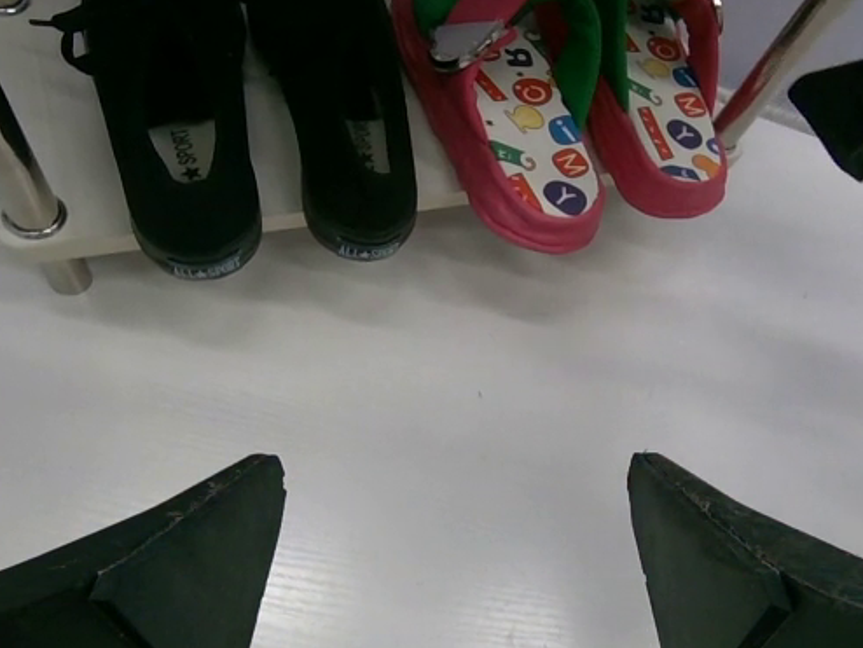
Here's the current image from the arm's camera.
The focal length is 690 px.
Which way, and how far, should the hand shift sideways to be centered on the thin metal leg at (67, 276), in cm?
Should be 23.7 centimetres left.
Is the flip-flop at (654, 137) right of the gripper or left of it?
Right, no doubt.
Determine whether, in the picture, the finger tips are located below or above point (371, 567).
In the picture, the finger tips are above point (371, 567).
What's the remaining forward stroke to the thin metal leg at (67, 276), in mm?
Close to 223 millimetres.
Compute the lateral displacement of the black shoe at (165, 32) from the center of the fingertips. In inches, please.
Something like 6.3 inches left.
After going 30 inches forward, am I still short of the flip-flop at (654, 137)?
No
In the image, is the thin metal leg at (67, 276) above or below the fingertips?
The thin metal leg at (67, 276) appears above the fingertips in the image.
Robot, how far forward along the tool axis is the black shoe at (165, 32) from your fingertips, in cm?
29.0 centimetres forward.
